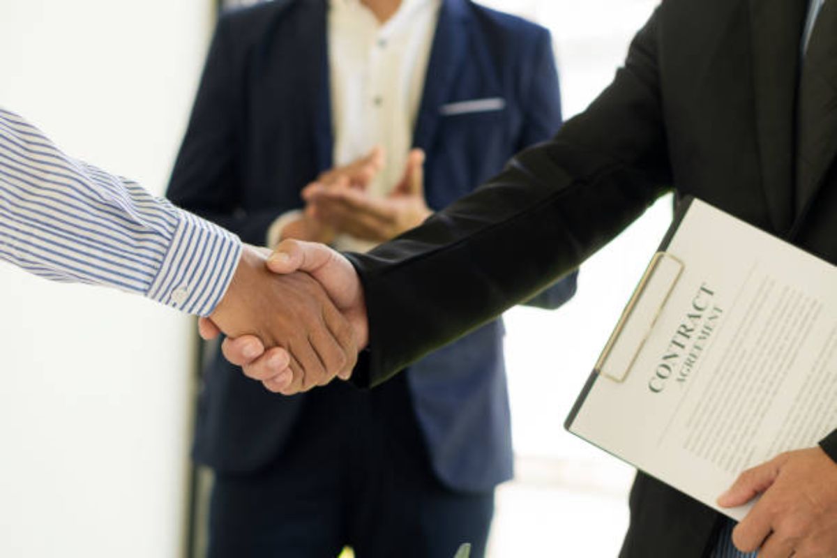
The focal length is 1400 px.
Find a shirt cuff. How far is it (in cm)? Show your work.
Pixel: (196, 266)
Opposite edges: (176, 307), (215, 225)
Apparent size = √((215 − 176)² + (307 − 225)²) = 91 px
Real size ≈ 8.7 cm
Depth = focal length × real size ÷ apparent size = 1400 × 8.7 ÷ 91 = 133.8 cm
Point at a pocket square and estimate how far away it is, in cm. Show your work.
Pixel: (473, 106)
Opposite edges: (439, 110), (505, 102)
Apparent size = √((505 − 439)² + (110 − 102)²) = 66 px
Real size ≈ 8.6 cm
Depth = focal length × real size ÷ apparent size = 1400 × 8.6 ÷ 66 = 182.4 cm
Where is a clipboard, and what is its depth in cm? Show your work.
Pixel: (635, 319)
Opposite edges: (569, 428), (693, 197)
Apparent size = √((693 − 569)² + (428 − 197)²) = 262 px
Real size ≈ 22.3 cm
Depth = focal length × real size ÷ apparent size = 1400 × 22.3 ÷ 262 = 119.2 cm
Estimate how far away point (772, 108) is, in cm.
123.6
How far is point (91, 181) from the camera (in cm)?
128.2
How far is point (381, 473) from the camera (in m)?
1.68
